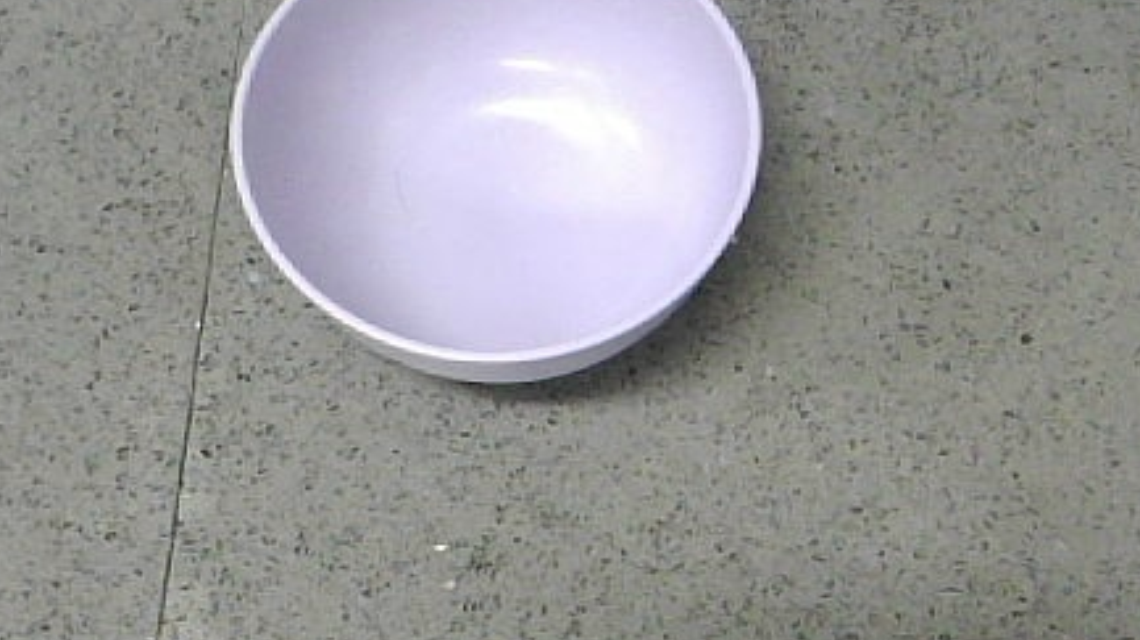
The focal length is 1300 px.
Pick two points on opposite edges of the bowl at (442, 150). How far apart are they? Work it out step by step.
Physical size ≈ 13.2 cm
Endpoints: (233, 150), (759, 150)
Apparent size = 759 - 233 = 526 px
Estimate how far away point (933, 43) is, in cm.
40.9
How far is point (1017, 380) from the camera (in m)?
0.371
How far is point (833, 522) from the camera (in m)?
0.357
